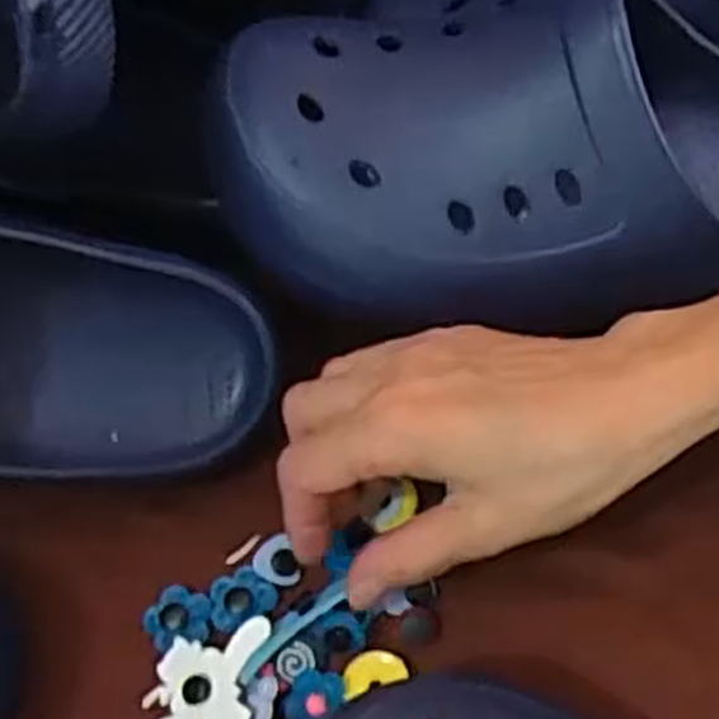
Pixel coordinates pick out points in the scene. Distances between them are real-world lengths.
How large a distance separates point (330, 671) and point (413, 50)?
8.91 inches

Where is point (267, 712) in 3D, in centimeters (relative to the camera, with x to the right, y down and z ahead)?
(-3.2, 12.4, 36.0)

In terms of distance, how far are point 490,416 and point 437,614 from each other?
0.101 m

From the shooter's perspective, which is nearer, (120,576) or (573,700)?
(573,700)

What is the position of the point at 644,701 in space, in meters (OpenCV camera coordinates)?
(0.100, 0.120, 0.346)

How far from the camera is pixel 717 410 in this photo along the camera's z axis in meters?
0.300

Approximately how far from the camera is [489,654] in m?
0.364

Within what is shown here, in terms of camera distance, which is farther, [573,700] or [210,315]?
[210,315]

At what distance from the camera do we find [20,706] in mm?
394

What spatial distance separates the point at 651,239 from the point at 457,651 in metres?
0.164

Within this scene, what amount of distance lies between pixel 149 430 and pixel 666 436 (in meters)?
0.194

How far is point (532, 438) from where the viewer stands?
0.302 metres

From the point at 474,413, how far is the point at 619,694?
12.3 centimetres

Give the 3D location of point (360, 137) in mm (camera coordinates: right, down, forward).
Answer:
(1, -78, 365)

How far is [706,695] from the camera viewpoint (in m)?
0.348

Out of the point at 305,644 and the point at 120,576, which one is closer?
the point at 305,644

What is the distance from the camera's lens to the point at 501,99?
1.184 ft

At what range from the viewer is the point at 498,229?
35.5cm

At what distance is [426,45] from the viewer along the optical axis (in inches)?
14.64

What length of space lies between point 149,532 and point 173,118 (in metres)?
0.168

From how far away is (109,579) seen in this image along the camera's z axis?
0.410 m
